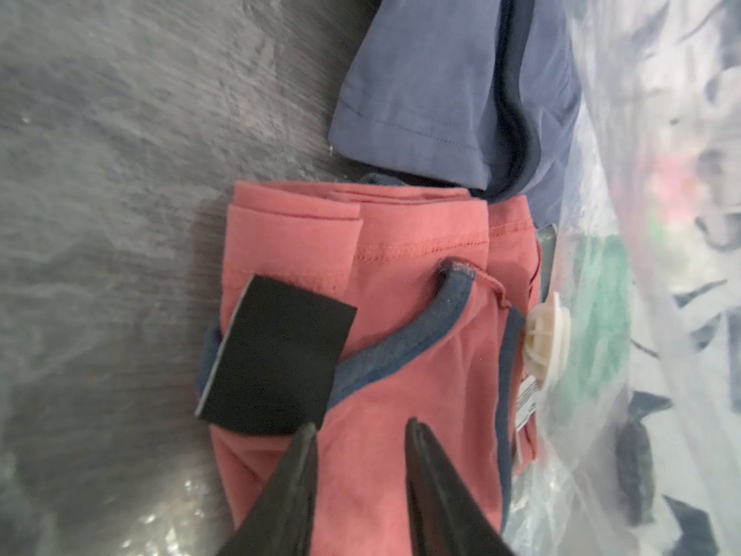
gripper lateral delta to the blue shirt @ (x=435, y=95)	Right: 36 mm
the blue shirt @ (x=435, y=95) ahead of fingertips along the approach axis	89 mm
Tool tip up/down in camera frame to the blue shirt @ (x=435, y=95)	Up
